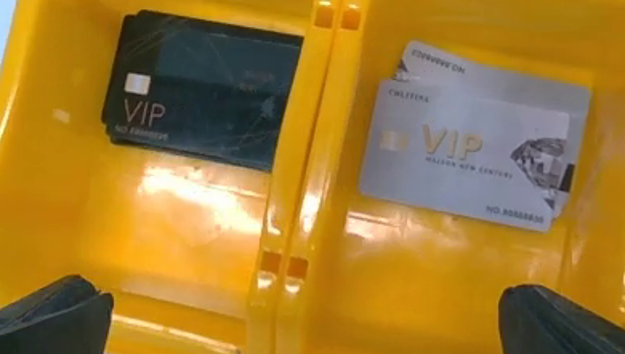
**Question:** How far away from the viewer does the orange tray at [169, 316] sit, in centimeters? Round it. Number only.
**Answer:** 29

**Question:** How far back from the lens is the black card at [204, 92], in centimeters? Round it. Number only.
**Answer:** 31

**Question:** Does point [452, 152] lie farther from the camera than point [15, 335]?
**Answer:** yes

